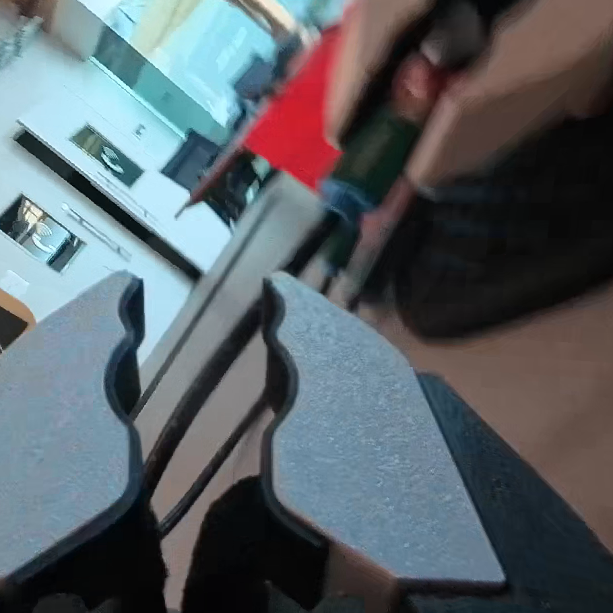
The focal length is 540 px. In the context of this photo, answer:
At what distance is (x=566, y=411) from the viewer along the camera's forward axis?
171 millimetres

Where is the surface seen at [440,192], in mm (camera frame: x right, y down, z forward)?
(62, -55, 283)

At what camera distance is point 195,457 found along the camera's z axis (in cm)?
37.3

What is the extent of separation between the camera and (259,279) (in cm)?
57.8

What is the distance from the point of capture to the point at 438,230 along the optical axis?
26.2 cm

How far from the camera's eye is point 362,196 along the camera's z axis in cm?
15.4

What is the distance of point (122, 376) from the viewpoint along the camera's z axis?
9.3cm

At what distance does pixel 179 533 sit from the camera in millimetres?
310

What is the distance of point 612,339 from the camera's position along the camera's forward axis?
0.582ft

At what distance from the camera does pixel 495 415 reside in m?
0.19
